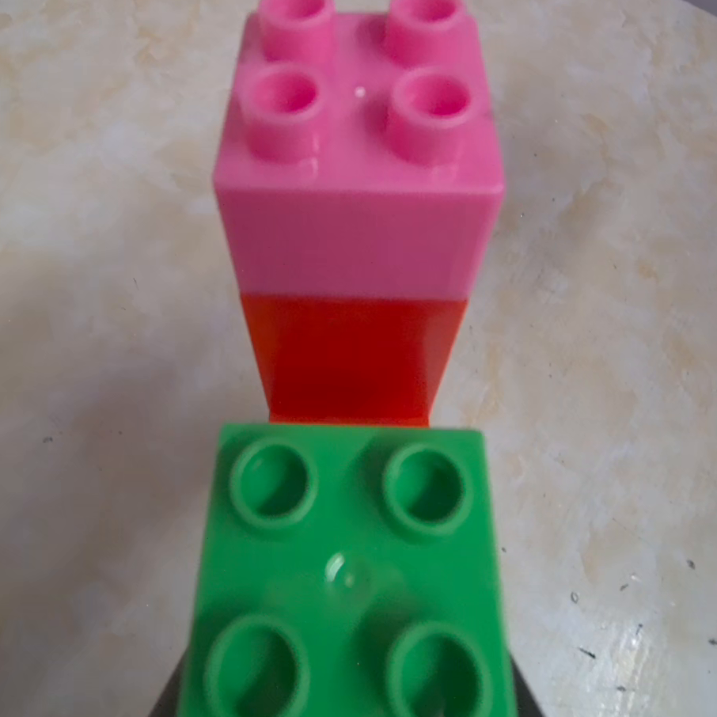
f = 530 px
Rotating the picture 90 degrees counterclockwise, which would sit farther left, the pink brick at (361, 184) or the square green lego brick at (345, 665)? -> the pink brick
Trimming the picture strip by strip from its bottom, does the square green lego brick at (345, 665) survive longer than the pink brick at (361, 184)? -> no
